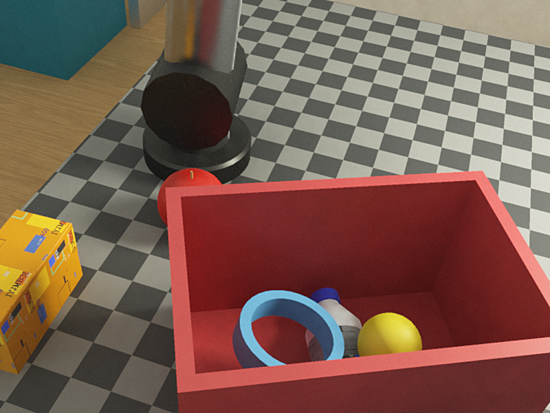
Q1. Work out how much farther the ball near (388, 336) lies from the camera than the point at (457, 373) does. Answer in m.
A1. 0.081

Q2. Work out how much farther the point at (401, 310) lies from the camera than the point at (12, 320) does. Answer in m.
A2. 0.120

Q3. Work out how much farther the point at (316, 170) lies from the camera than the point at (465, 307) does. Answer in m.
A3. 0.220

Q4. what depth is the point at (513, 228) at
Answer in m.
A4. 0.548

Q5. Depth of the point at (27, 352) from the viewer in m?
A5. 0.605

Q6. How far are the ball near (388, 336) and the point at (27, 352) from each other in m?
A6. 0.343

